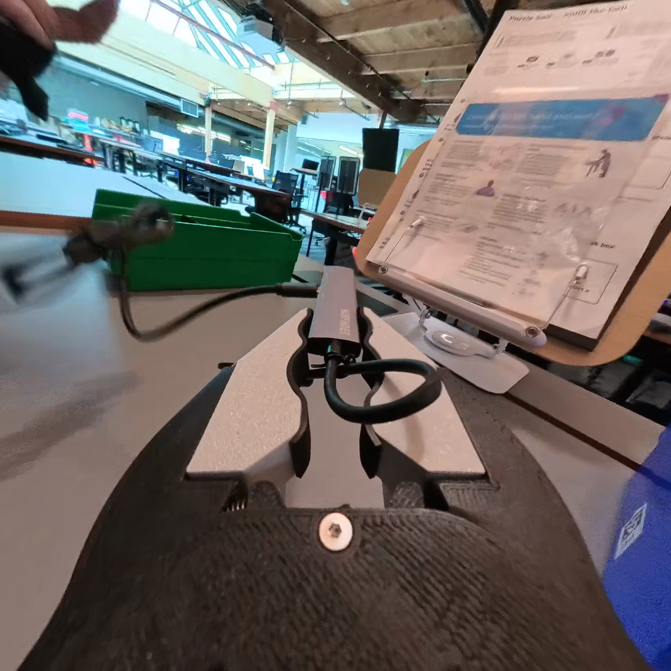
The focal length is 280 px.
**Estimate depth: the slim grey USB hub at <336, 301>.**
about 0.141 metres

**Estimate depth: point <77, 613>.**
about 0.043 metres

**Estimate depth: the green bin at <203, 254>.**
about 0.423 metres

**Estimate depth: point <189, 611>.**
about 0.041 metres

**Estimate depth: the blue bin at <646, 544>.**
about 0.156 metres

